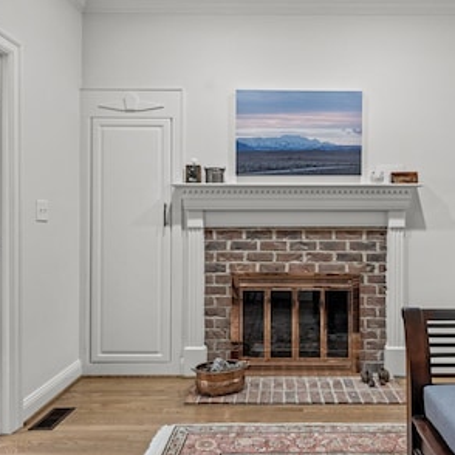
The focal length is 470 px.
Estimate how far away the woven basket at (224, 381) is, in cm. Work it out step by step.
Opposite edges: (194, 381), (246, 378)
Physical size ~ 33.7 cm
Size in the image = sqrt((246 - 194)**2 + (381 - 378)**2) = 52 px
Distance = focal length * physical size / size in the image = 470 * 33.7 / 52 = 304.6 cm
